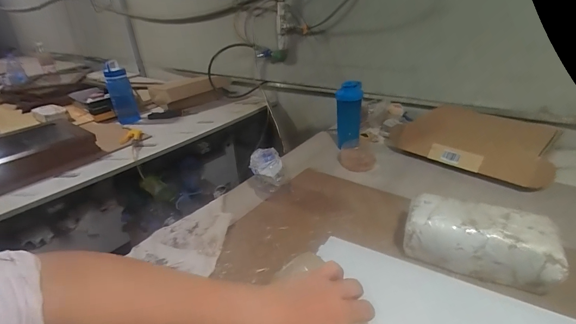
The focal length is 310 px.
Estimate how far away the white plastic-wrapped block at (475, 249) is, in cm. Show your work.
Edge pixels: (405, 222), (568, 262)
True size ~ 30.9 cm
Size in pixels = sqrt((568 - 405)**2 + (262 - 222)**2) = 168 px
Distance from the camera = focal length * true size / size in pixels = 310 * 30.9 / 168 = 57.0 cm
